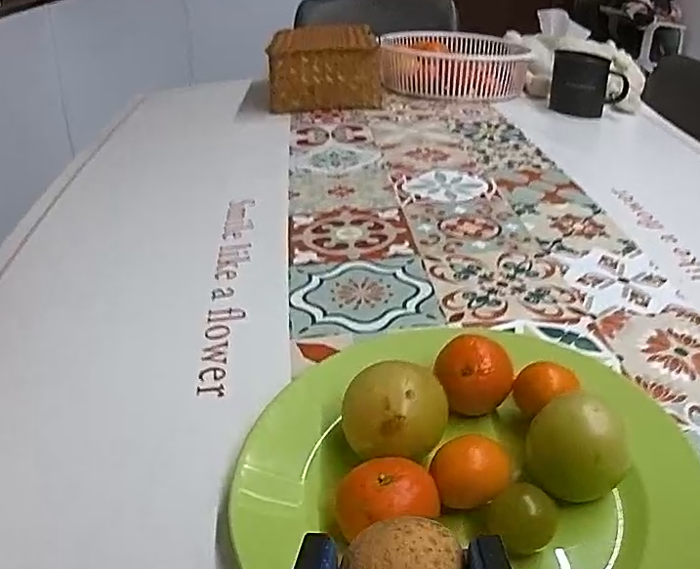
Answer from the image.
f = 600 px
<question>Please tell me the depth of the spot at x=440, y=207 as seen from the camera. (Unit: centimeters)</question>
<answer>about 53.5 cm</answer>
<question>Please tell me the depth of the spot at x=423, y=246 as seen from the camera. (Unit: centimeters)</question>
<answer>about 47.0 cm</answer>
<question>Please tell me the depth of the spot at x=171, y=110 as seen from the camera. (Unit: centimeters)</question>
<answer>about 90.6 cm</answer>
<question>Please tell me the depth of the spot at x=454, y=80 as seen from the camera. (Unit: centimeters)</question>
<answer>about 85.9 cm</answer>
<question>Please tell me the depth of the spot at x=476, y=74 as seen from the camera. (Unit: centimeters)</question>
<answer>about 85.1 cm</answer>
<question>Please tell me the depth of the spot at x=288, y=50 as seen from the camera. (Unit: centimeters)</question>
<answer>about 78.8 cm</answer>
